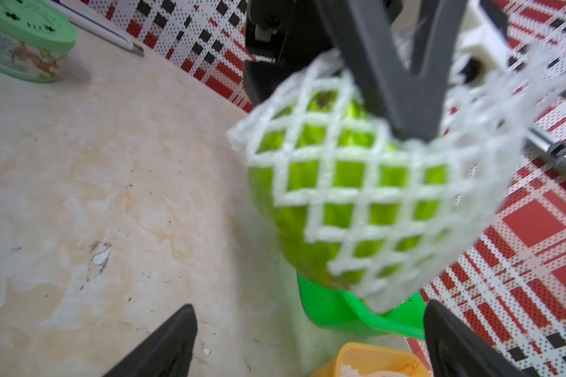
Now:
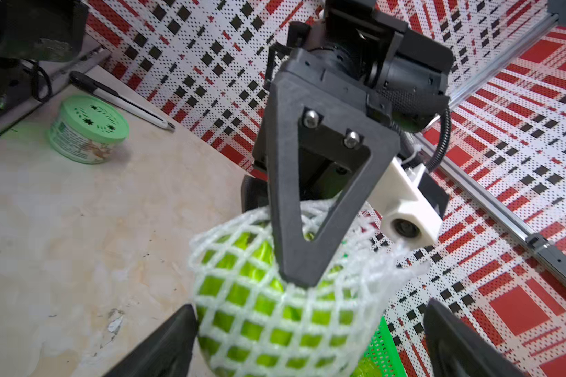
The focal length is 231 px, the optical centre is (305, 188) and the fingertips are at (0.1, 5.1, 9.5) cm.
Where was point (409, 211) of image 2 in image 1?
[475, 41]
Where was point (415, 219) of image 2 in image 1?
[481, 49]
